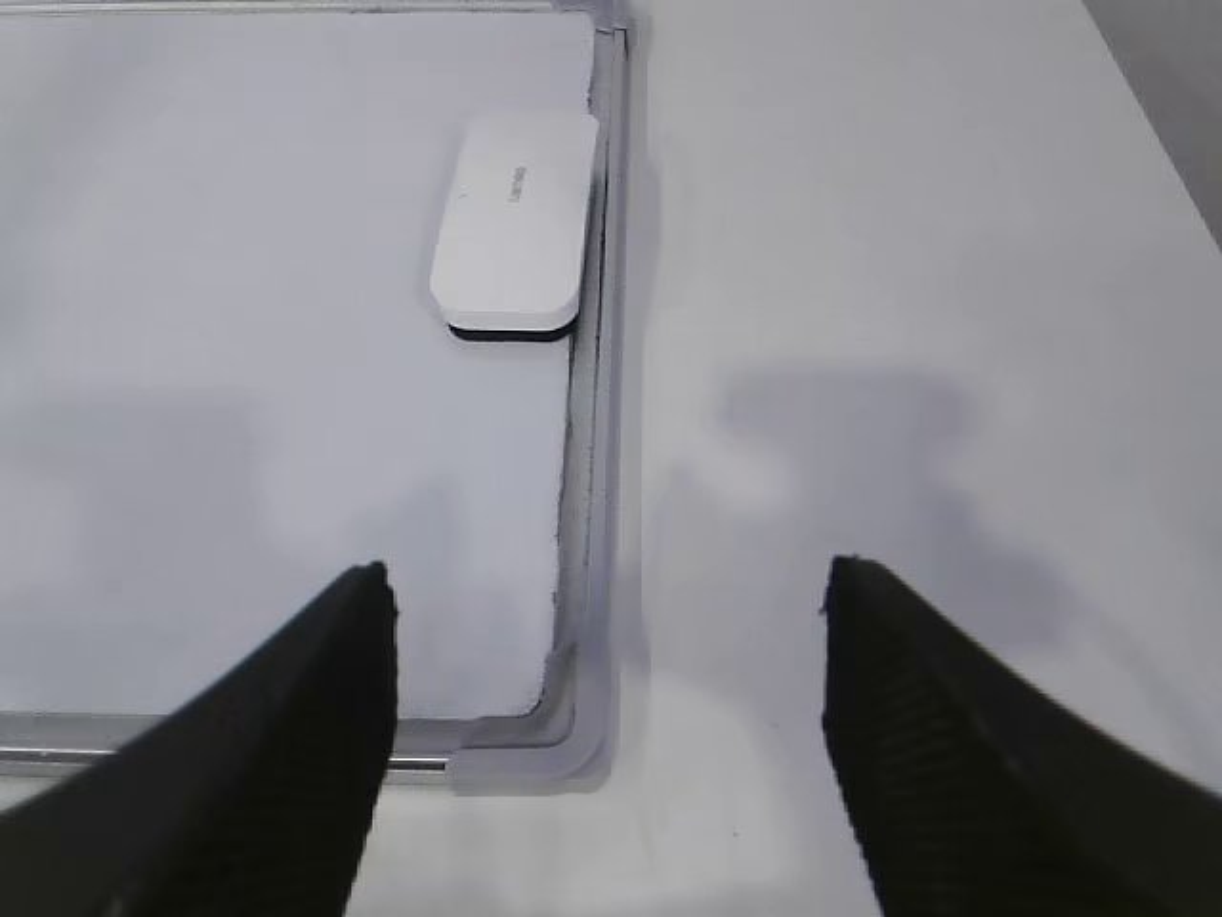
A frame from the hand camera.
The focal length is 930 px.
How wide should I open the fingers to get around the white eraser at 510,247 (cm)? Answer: around 6.0 centimetres
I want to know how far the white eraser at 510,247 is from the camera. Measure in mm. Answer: around 390 millimetres
